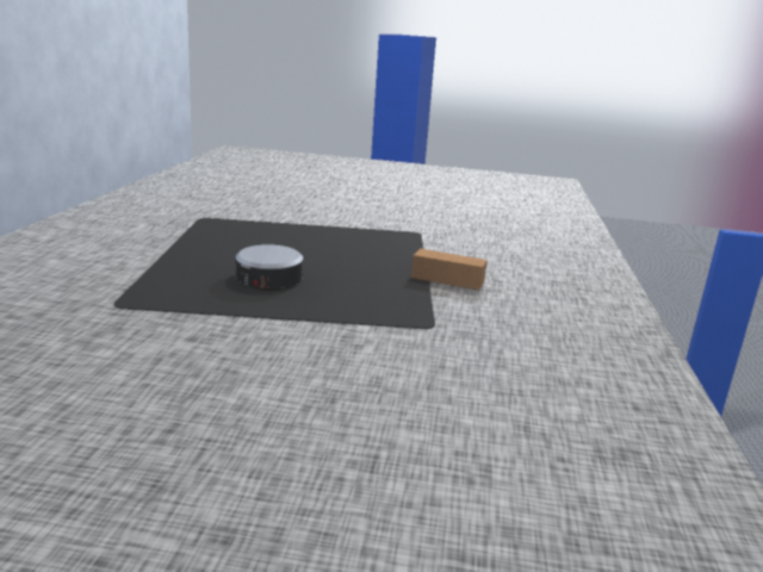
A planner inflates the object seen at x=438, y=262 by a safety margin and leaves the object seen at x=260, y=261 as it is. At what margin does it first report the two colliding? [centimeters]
Around 14.9 cm.

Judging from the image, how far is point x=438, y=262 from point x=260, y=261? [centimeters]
Around 23.5 cm.

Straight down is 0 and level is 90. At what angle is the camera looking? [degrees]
Around 69 deg.

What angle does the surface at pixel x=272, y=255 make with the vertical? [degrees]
Around 90 deg.

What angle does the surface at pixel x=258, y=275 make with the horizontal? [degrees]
Around 90 deg.

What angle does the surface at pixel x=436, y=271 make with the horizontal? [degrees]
Around 90 deg.

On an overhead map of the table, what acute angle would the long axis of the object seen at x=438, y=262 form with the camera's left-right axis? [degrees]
Around 19 deg.

